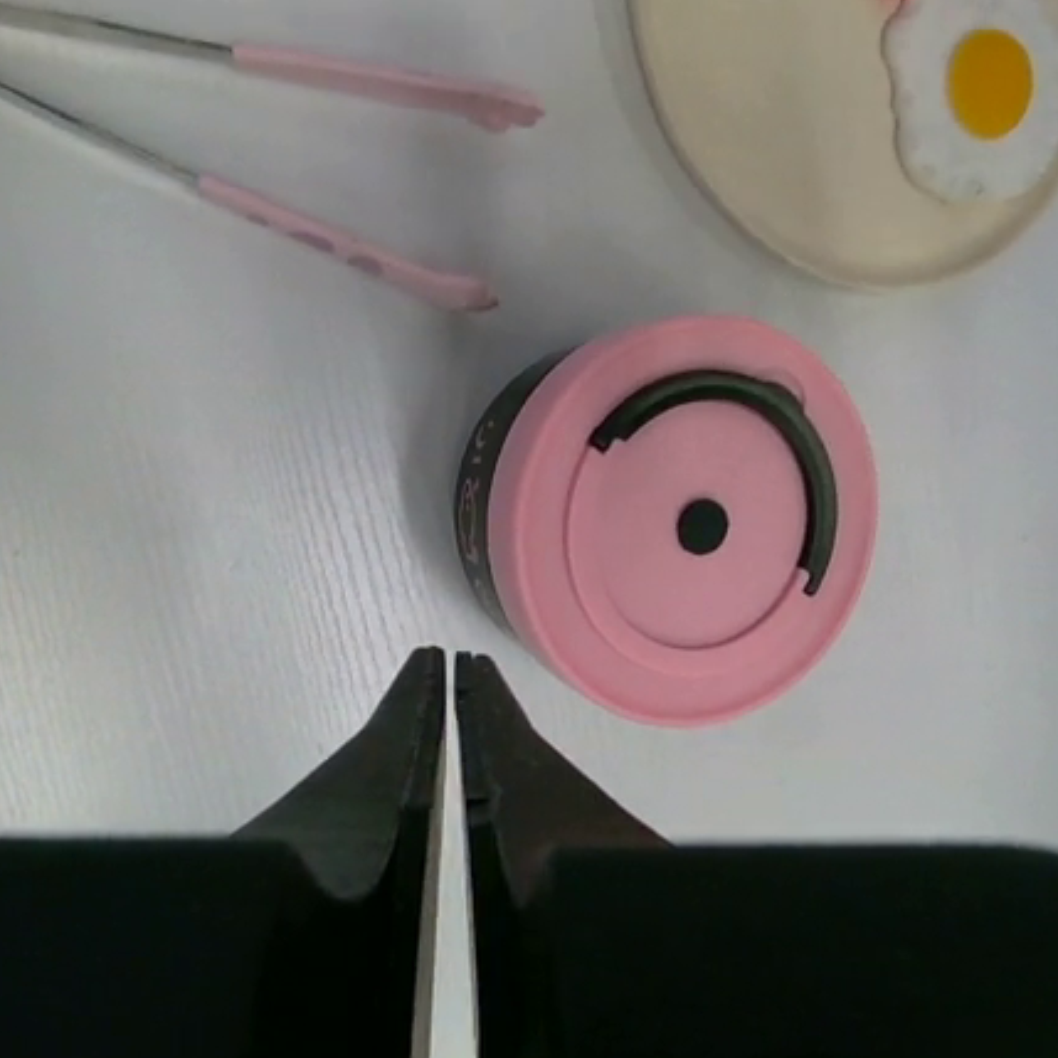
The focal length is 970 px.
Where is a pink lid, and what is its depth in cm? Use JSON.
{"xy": [654, 556], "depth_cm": 27.8}
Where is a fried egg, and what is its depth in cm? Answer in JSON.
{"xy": [977, 62], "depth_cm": 36.3}
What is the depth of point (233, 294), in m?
0.30
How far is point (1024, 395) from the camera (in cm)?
40.6
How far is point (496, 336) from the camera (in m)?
0.33
